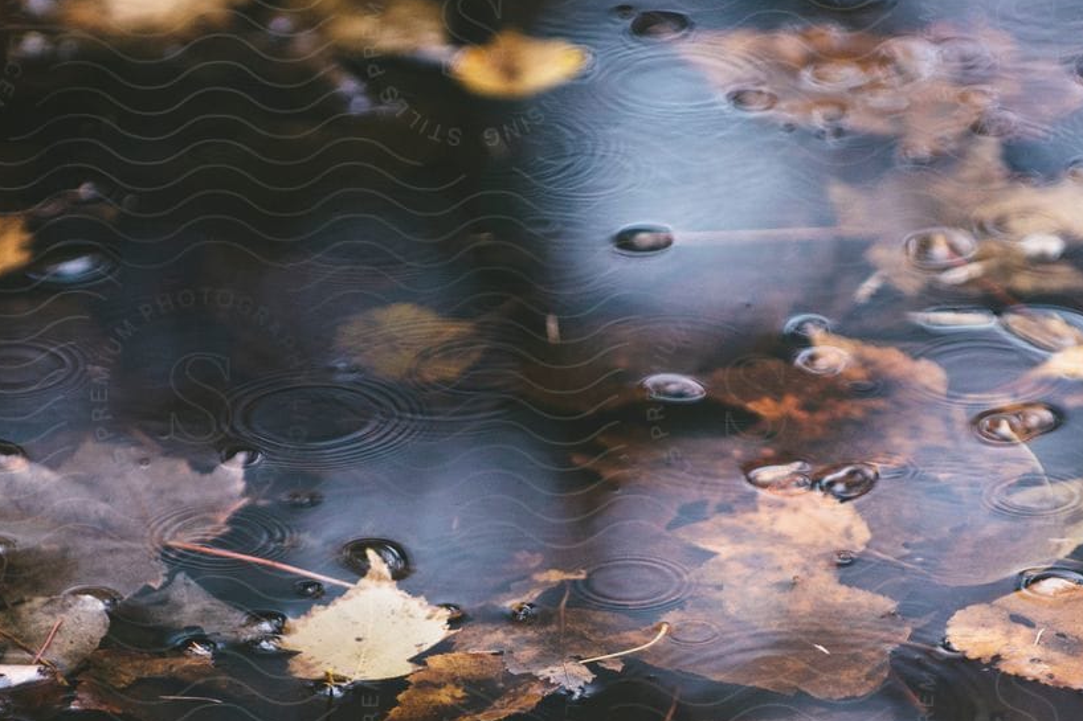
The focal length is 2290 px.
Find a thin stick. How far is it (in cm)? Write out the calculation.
Location: (254, 561)
Edges: (159, 545), (354, 584)
Span in the image = √((354 - 159)² + (584 - 545)²) = 199 px
Real span ≈ 4.6 cm
Depth = focal length × real span / span in the image = 2290 × 4.6 / 199 = 52.9 cm
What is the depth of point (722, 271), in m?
0.605
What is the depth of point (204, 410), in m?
0.573
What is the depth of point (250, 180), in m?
0.646
